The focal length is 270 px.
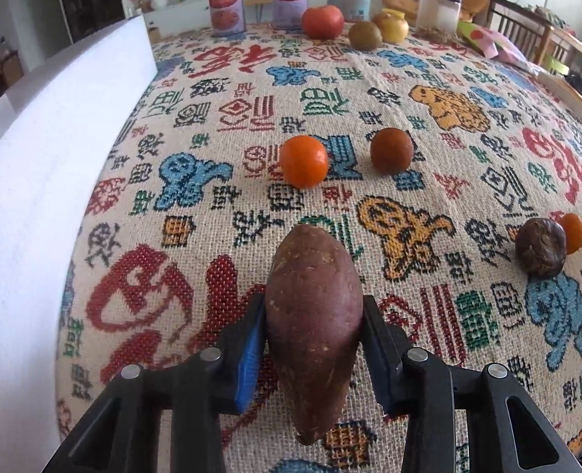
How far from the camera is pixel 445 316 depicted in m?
0.12

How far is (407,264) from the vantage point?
5.53 inches

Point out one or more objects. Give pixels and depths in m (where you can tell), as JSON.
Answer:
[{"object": "red fruit", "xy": [323, 22], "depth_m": 0.322}, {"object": "dark wrinkled fruit", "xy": [540, 247], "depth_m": 0.114}, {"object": "brownish round fruit", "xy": [392, 149], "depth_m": 0.159}, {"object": "bright mandarin", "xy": [304, 161], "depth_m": 0.152}, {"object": "reddish-brown sweet potato", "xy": [315, 320], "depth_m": 0.090}, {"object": "white board", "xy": [26, 204]}]

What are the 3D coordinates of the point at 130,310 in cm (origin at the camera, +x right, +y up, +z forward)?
(-9.1, -4.2, 13.3)

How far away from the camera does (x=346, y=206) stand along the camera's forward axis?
16.4 centimetres

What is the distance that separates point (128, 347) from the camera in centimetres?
12.1

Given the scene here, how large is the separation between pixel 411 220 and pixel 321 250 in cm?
8.2

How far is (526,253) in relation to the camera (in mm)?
120

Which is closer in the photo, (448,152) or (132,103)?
(448,152)

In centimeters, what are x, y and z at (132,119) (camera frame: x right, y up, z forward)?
(-17.6, 12.6, 24.6)

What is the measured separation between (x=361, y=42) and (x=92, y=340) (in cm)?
43.5

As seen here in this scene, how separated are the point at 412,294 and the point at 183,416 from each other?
11.9 cm

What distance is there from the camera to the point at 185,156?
0.20 metres

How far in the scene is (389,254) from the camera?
5.69 inches

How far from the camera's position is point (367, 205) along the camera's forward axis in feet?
0.54

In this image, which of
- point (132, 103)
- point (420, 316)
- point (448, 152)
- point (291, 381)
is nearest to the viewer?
point (291, 381)
